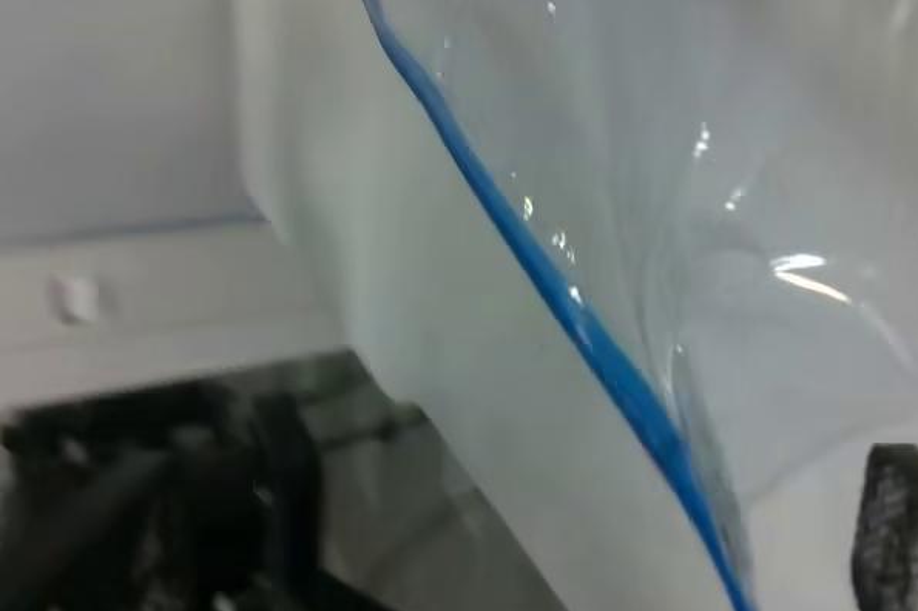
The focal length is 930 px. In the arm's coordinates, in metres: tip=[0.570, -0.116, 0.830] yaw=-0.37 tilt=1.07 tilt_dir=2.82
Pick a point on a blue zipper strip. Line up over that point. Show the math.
Blue zipper strip: pixel (594, 340)
Where the gripper would land: right of the picture
Error right in the picture ≈ -0.158 m
Error up in the picture ≈ -0.084 m
Picture right, in the arm's axes = (cos(yaw), sin(yaw)) = (cos(-0.37), sin(-0.37)) = (0.932, -0.362)
Picture up, in the arm's axes = (-sin(yaw), cos(yaw)) = (0.362, 0.932)
Move = error right · picture right + error up · picture up = -0.158 · (0.932, -0.362) + (-0.084) · (0.362, 0.932) = (-0.178, -0.021) m
Goal = tip + move = (0.570, -0.116) + (-0.178, -0.021) = (0.392, -0.137) m
Distance to move = √((-0.178)² + (-0.021)²) = 0.179 m
Lined up before the move (within 0.02 m)? 0.179 ≥ 0.02, so no
